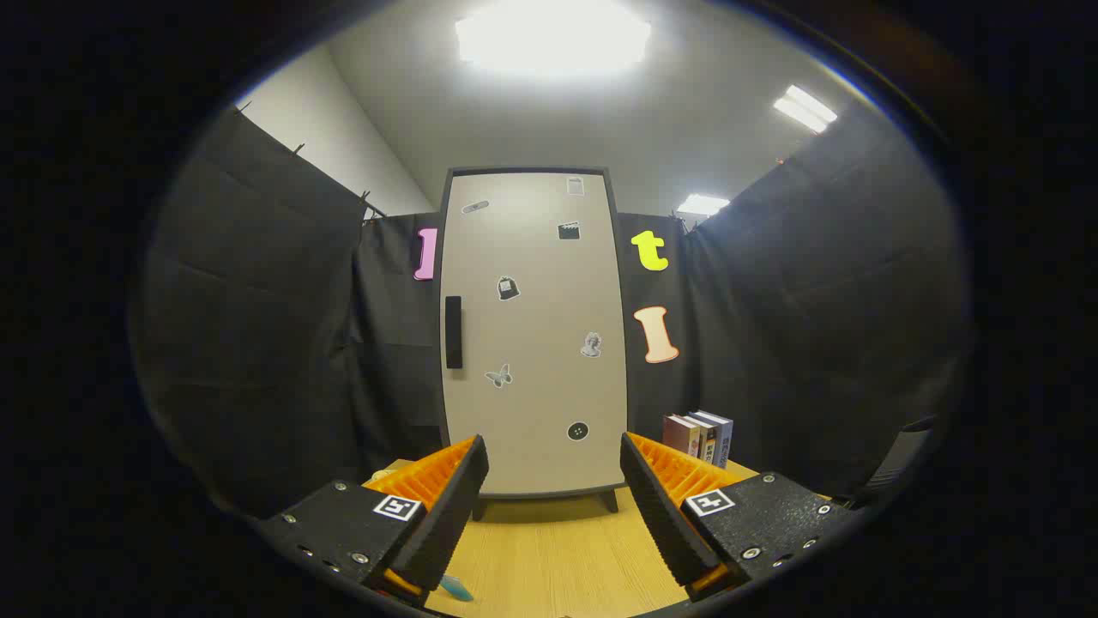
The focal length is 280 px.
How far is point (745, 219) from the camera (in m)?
0.878
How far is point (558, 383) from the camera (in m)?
0.488
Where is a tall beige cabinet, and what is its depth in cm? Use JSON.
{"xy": [532, 343], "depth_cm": 49.5}
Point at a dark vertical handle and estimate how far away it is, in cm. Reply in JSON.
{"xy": [453, 332], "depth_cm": 46.8}
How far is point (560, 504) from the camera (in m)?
0.512
